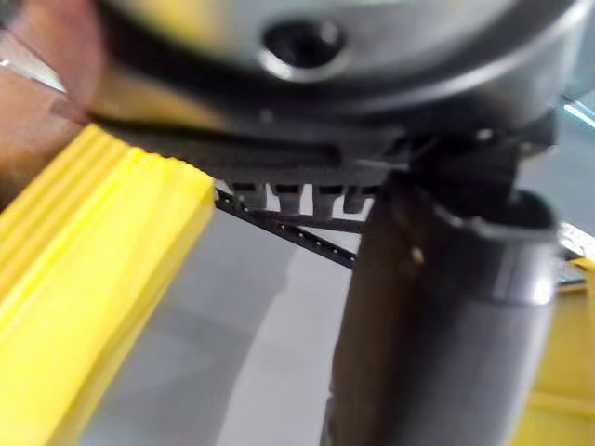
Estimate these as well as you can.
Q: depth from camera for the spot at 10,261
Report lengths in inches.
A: 7.3 inches.
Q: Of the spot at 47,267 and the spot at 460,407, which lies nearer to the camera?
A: The spot at 460,407.
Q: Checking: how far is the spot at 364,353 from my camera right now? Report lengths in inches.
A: 2.5 inches.
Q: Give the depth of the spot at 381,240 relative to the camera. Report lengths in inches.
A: 2.4 inches.
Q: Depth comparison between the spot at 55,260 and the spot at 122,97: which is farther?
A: The spot at 55,260.
